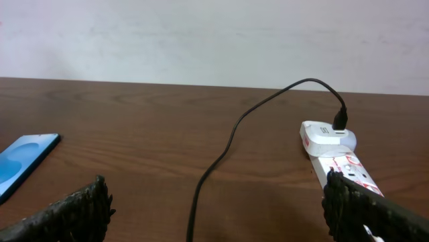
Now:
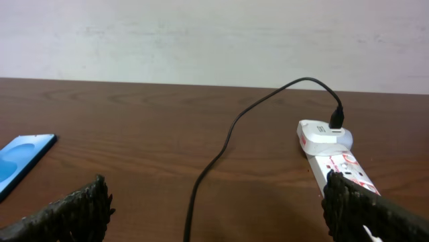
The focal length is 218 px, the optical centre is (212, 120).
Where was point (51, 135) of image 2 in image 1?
[55, 135]
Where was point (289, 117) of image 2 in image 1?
[292, 118]
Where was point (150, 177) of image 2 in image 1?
[153, 177]
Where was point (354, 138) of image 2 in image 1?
[358, 140]
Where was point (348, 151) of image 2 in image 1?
[351, 153]
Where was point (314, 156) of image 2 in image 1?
[317, 157]
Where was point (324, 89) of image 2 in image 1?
[327, 90]
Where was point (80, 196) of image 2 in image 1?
on the gripper
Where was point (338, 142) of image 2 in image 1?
[341, 143]
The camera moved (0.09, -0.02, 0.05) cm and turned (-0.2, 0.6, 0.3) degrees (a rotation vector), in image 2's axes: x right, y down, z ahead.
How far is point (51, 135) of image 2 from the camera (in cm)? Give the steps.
Same point in image 1: (55, 135)
Lens distortion: small
With the camera's turn undone = (55, 135) rotated by (0.2, -0.6, -0.3) degrees = (52, 135)
Disparity in x = 52 − 51 = 1 px, too small to triangulate
Depth by eye ≈ 40.6 cm
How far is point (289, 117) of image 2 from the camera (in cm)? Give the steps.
Same point in image 1: (292, 118)
Lens distortion: small
With the camera's turn undone = (292, 118) rotated by (0.2, -0.6, -0.3) degrees = (289, 117)
Disparity in x = 289 − 289 = 0 px, too small to triangulate
Depth by eye ≈ 46.9 cm
